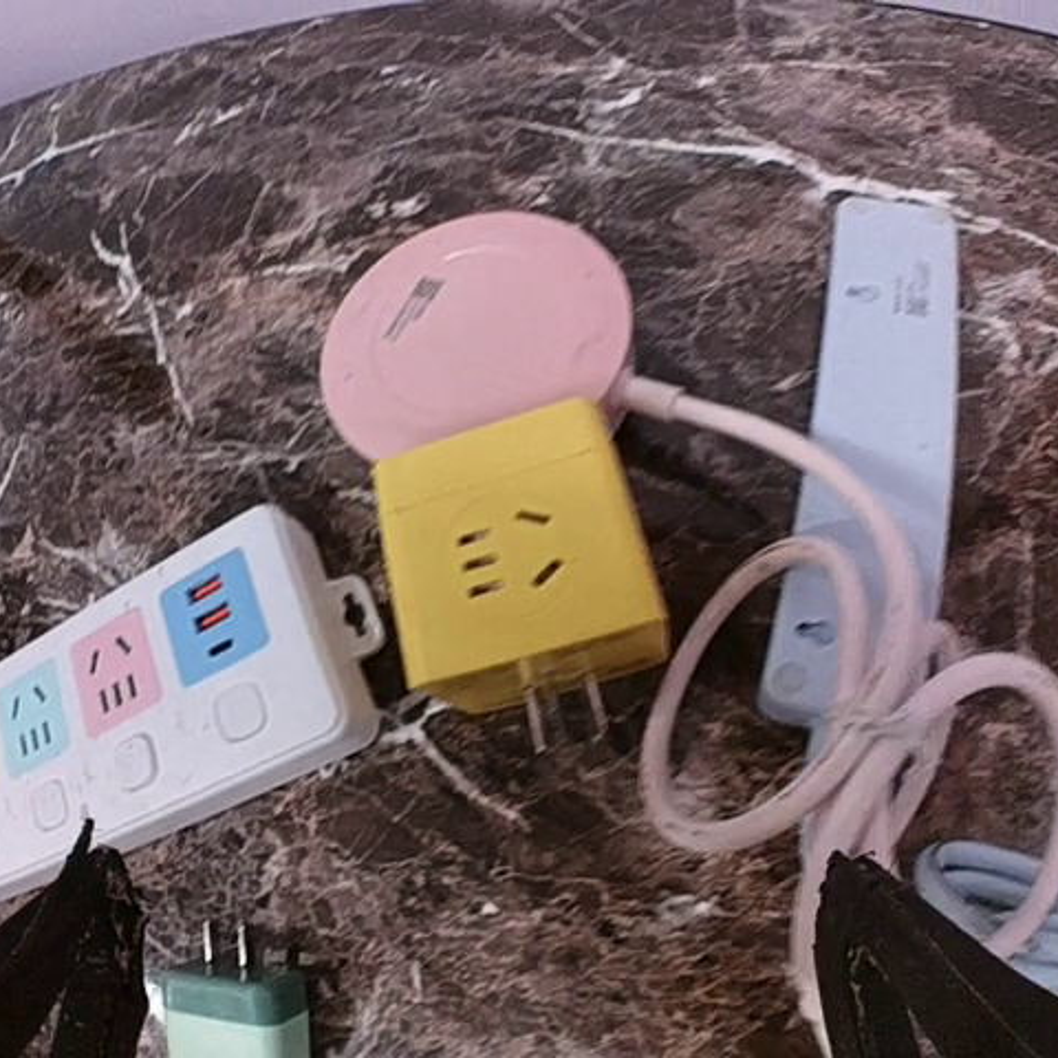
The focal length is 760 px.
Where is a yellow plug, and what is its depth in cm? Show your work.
Location: (527, 594)
Opposite edges: (393, 600), (638, 526)
Span in the image = sqrt((638 - 393)^2 + (600 - 526)^2) = 256 px
Actual span ≈ 5.8 cm
Distance from the camera = focal length * actual span / span in the image = 760 * 5.8 / 256 = 17.2 cm
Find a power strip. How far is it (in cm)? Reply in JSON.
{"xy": [203, 684], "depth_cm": 20.9}
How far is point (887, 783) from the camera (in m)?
0.16
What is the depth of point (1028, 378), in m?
0.21
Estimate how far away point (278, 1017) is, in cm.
17.8
